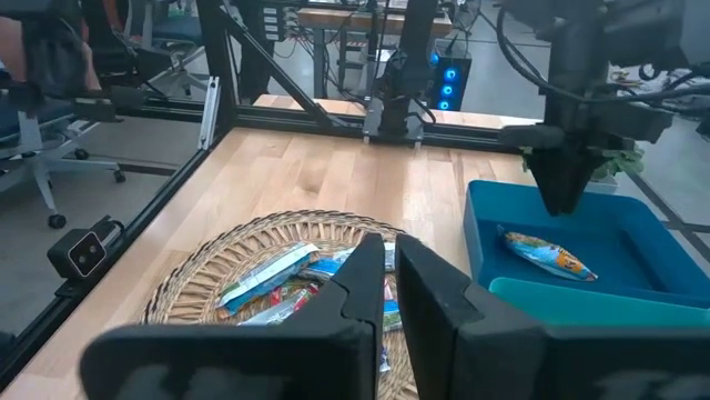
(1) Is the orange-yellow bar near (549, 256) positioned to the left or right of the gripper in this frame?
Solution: Easy: right.
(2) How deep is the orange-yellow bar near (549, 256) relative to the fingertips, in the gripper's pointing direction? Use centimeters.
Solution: Still 32.2 centimeters.
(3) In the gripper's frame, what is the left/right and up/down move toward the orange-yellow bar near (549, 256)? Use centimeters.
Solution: It's 24.2 centimeters right and 18.0 centimeters down.
